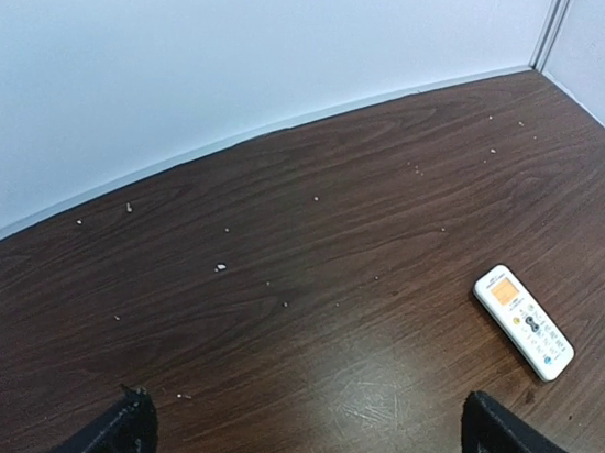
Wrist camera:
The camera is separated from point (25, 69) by 0.309 m.
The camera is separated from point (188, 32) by 0.378 m.
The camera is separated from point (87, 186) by 0.462 m.
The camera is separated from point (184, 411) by 0.299 m.
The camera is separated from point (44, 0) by 0.268 m.
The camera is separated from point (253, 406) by 0.304 m.
